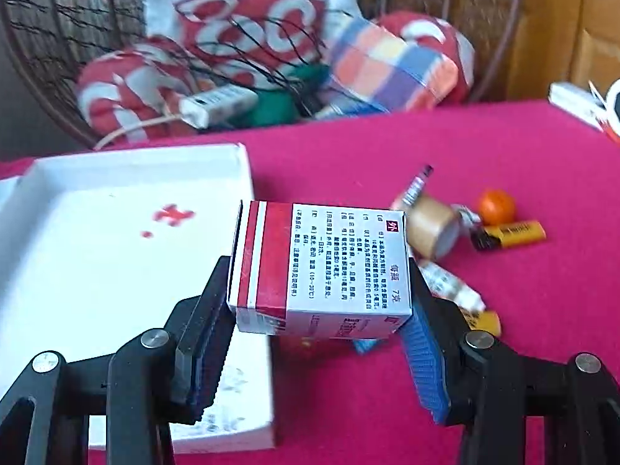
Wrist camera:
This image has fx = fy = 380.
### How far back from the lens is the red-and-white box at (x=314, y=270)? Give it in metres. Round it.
Around 0.10 m

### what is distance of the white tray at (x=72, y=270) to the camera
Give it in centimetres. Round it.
Around 28 cm

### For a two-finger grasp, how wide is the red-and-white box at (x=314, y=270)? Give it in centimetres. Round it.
Around 5 cm

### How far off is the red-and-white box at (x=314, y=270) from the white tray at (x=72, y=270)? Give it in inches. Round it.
Around 11 in

